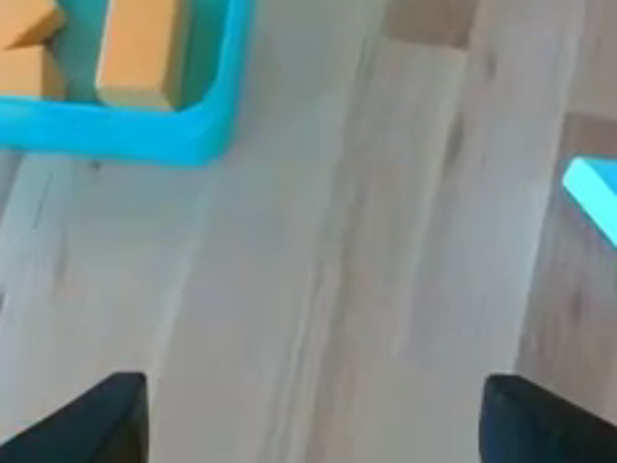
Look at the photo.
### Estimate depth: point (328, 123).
Close to 371 mm.

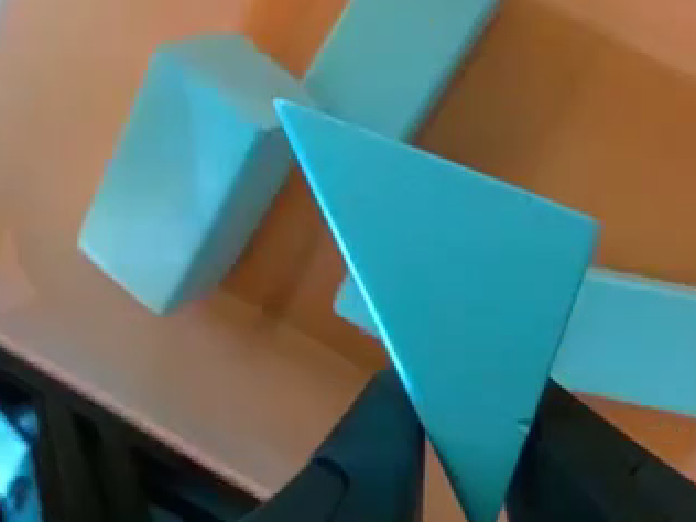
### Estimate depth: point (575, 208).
Close to 183 mm.

